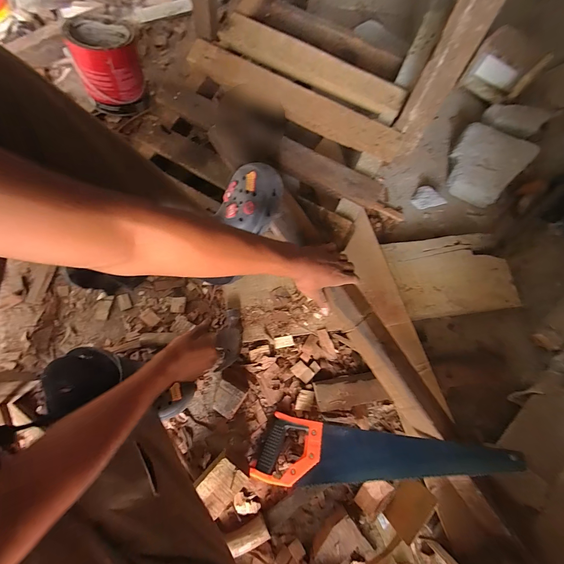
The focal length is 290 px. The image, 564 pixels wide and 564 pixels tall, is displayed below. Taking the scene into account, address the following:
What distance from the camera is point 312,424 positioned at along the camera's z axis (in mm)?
551

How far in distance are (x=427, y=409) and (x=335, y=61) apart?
2.333 ft

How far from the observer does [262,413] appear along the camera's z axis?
0.597 meters

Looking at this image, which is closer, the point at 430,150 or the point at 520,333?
the point at 520,333

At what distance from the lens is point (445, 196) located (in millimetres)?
759

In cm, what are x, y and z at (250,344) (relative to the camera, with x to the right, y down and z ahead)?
(-6.9, 13.5, 61.9)

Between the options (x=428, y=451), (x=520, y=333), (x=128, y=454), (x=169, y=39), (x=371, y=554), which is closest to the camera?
(x=128, y=454)

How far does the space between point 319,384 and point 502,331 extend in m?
0.443

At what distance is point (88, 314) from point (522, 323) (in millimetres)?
993

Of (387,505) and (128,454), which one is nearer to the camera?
(128,454)

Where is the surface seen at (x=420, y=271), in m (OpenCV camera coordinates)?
(0.322, -0.024, 0.667)

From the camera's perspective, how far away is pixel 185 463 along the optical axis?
56.1cm

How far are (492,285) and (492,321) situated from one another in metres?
0.087

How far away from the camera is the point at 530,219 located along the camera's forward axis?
2.394 ft

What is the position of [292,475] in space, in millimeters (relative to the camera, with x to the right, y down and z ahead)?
(19, 351, 519)

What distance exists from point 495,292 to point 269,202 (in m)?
0.551

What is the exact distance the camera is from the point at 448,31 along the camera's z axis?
1.478 ft

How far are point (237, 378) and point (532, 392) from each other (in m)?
0.615

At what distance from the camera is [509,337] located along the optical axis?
0.651 m

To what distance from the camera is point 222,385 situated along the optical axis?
576mm

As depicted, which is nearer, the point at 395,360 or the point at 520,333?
the point at 395,360

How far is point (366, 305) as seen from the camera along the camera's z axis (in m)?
0.530

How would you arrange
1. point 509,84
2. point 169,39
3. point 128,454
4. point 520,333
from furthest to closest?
point 169,39
point 509,84
point 520,333
point 128,454
